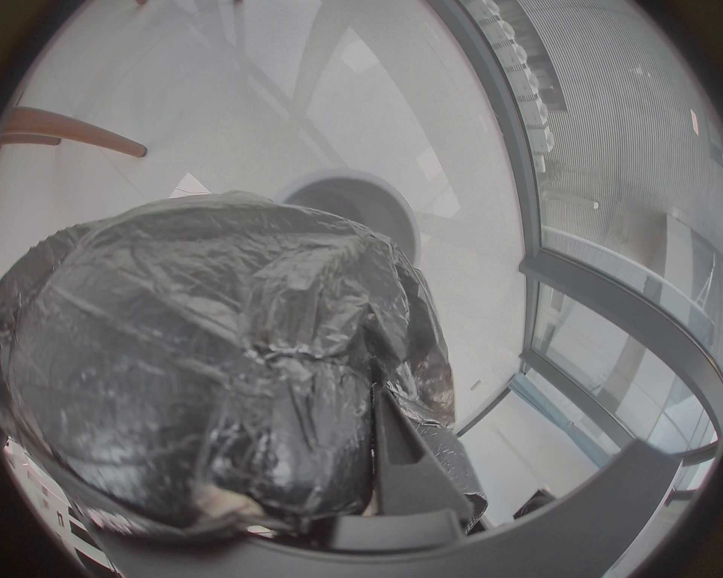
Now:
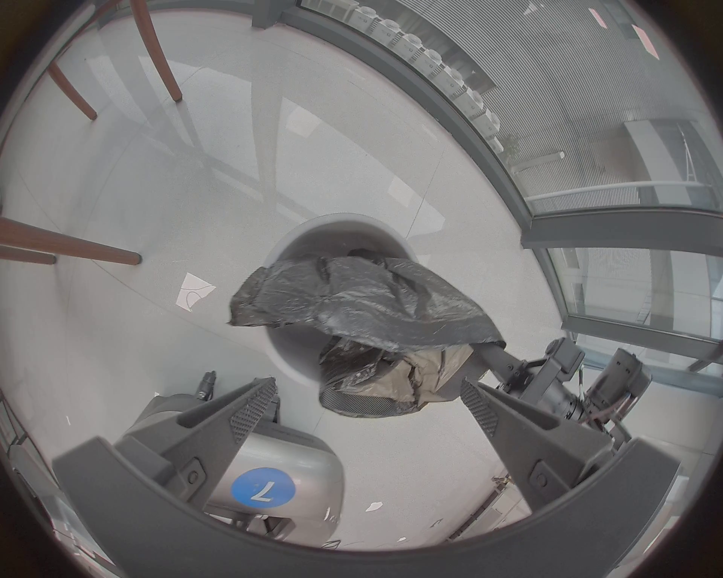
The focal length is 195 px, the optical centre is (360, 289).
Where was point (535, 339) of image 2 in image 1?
[491, 354]
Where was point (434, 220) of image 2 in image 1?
[450, 206]
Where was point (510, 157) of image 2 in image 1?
[547, 181]
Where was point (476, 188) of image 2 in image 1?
[502, 195]
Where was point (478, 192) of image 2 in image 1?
[502, 199]
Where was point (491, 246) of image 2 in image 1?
[490, 253]
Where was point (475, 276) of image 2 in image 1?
[464, 274]
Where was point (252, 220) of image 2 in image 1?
[271, 139]
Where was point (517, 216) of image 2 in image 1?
[527, 239]
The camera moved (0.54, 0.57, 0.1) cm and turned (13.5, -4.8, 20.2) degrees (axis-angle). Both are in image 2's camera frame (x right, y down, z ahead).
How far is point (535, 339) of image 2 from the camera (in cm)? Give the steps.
Same point in image 1: (491, 354)
Lens distortion: too large to triangulate
Estimated depth ≈ 109.6 cm
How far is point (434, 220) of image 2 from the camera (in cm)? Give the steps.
Same point in image 1: (450, 206)
Lens distortion: too large to triangulate
Estimated depth ≈ 57.9 cm
